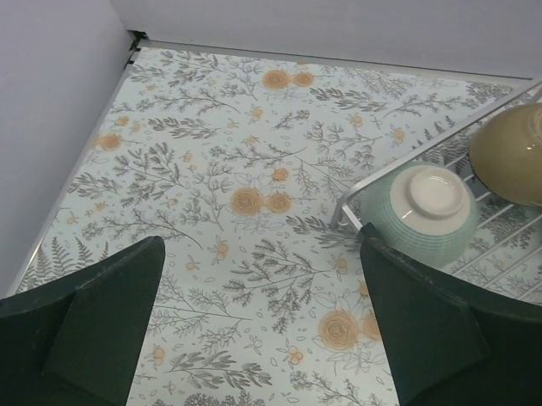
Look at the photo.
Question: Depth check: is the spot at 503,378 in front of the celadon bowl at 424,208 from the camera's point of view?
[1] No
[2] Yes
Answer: 2

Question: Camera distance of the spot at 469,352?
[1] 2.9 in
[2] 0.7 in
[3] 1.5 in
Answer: 1

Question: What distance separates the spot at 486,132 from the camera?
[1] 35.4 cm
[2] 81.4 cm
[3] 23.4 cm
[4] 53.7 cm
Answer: 1

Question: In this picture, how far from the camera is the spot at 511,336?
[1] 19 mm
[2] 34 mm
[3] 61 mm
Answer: 3

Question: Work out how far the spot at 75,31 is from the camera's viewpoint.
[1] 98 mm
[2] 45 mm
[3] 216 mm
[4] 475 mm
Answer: 4

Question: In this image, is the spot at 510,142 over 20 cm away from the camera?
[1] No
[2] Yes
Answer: 2

